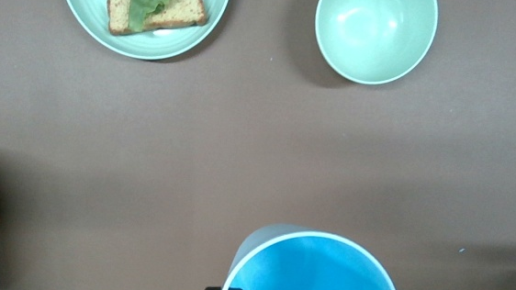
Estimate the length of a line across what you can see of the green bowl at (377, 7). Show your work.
Physical span ≈ 13.3 cm
Edges: (316, 23), (436, 23)
Span in the image = 436 - 316 = 120 px
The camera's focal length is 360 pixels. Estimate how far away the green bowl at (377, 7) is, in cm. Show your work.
Depth = focal length * physical span / span in the image = 360 * 13.3 / 120 = 39.9 cm
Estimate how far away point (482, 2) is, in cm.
43.6
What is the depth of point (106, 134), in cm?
46.5
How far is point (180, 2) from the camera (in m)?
0.410
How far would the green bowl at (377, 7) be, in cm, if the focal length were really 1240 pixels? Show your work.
Depth = focal length * physical span / span in the image = 1240 * 13.3 / 120 = 137.4 cm
